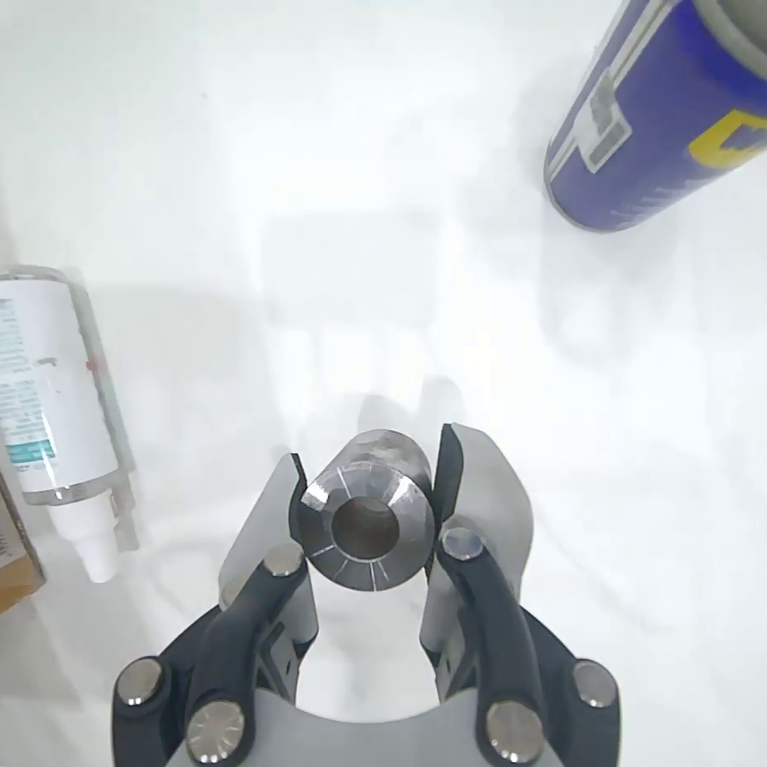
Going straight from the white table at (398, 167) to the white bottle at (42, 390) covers 16.3 cm.
